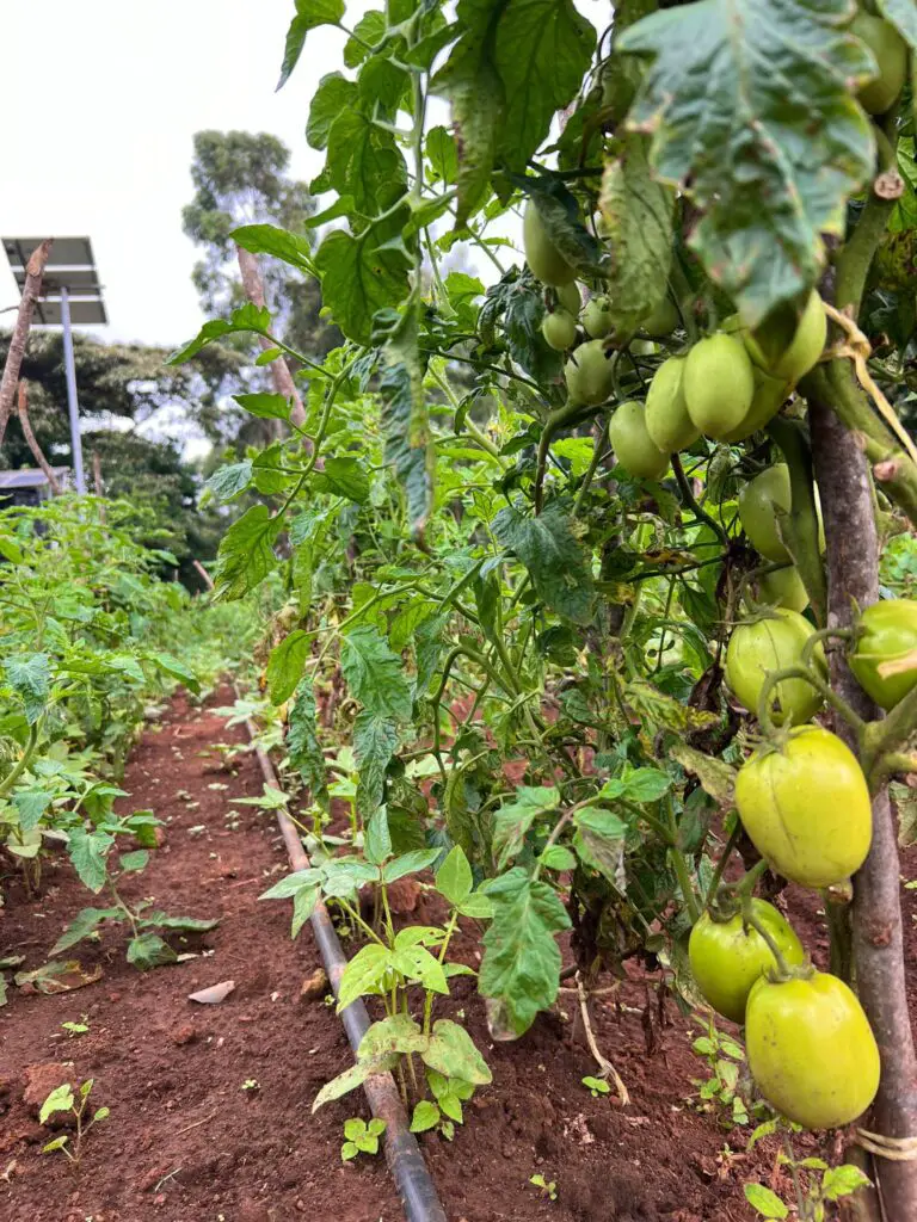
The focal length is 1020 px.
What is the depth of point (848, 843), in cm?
42.5
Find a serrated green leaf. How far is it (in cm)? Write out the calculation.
Pixel: (635, 236)
Opposite edges: (633, 136), (635, 328)
Size in pixels = sqrt((635 - 633)**2 + (328 - 136)**2) = 192 px
Actual size ~ 7.7 cm
Distance from the camera = focal length * actual size / size in pixels = 1020 * 7.7 / 192 = 40.9 cm
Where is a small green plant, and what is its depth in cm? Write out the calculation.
Pixel: (399, 973)
Opposite edges: (369, 819), (450, 1139)
Size in pixels = sqrt((450 - 369)**2 + (1139 - 819)**2) = 330 px
Actual size ~ 24.6 cm
Distance from the camera = focal length * actual size / size in pixels = 1020 * 24.6 / 330 = 76.0 cm
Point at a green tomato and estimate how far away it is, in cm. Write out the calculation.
Pixel: (807, 807)
Opposite edges: (783, 735), (832, 883)
Size in pixels = sqrt((832 - 783)**2 + (883 - 735)**2) = 156 px
Actual size ~ 6.5 cm
Distance from the camera = focal length * actual size / size in pixels = 1020 * 6.5 / 156 = 42.5 cm
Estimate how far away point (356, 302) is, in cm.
53.2
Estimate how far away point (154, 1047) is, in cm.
94.3
